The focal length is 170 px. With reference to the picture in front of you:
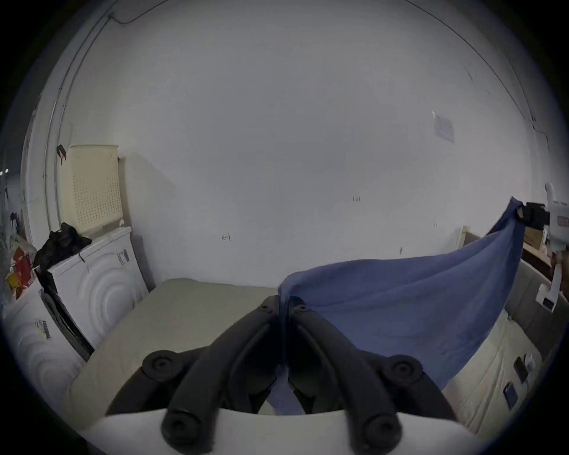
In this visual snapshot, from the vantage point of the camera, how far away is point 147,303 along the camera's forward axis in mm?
602

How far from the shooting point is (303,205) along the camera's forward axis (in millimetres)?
769

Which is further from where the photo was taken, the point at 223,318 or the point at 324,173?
the point at 324,173

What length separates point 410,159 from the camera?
0.687 m

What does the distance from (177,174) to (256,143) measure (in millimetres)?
442

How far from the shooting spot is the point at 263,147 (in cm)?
69.4

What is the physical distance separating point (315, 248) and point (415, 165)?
2.381 feet

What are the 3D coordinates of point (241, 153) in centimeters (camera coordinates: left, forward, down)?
(20.0, 70.2, -34.1)

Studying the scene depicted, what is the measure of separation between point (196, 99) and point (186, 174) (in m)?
0.401

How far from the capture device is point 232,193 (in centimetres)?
75.6

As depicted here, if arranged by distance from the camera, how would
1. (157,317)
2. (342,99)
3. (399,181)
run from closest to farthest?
(157,317), (342,99), (399,181)

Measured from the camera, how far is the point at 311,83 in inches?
23.34

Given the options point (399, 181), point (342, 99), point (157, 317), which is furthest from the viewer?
point (399, 181)

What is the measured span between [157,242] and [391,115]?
149.3cm

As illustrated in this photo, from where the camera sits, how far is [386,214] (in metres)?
0.775

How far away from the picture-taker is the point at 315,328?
0.071 metres

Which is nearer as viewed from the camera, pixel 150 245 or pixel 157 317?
pixel 157 317

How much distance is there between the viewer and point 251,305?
2.366ft

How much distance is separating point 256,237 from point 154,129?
33.62 inches

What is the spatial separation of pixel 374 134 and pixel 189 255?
3.850ft

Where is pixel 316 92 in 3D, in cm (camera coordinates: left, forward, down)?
(-14.6, 60.8, -63.2)

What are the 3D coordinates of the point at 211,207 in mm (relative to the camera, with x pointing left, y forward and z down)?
(360, 775, -102)
